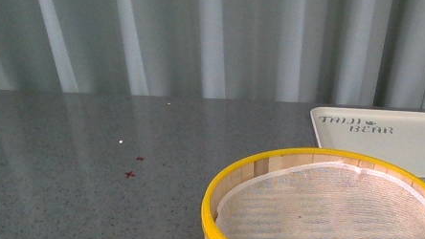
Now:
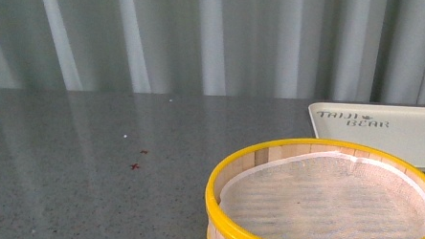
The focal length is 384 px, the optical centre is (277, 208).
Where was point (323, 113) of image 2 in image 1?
[325, 118]
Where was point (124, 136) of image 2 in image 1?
[120, 141]
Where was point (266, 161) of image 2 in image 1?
[266, 171]
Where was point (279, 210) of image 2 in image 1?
[280, 225]
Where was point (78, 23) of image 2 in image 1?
[75, 23]
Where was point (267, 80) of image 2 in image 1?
[268, 83]
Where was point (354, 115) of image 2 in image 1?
[357, 120]
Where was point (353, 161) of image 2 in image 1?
[357, 172]
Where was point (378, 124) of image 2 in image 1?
[382, 130]
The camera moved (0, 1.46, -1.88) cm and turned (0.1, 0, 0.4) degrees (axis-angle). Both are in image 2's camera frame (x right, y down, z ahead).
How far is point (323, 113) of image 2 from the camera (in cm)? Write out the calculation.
In image 1: (325, 118)
Lens distortion: small
With the camera's turn undone = (325, 118) rotated by (-0.1, 0, -0.4) degrees = (324, 118)
Disparity in y = 118 - 113 = 5 px, too small to triangulate
Estimated depth ≈ 74.2 cm
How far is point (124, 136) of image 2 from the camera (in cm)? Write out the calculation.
In image 1: (120, 141)
Lens distortion: small
With the camera's turn undone = (120, 141) rotated by (-0.1, 0, -0.4) degrees = (120, 143)
Disparity in y = 143 - 136 = 7 px, too small to triangulate
Estimated depth ≈ 60.0 cm
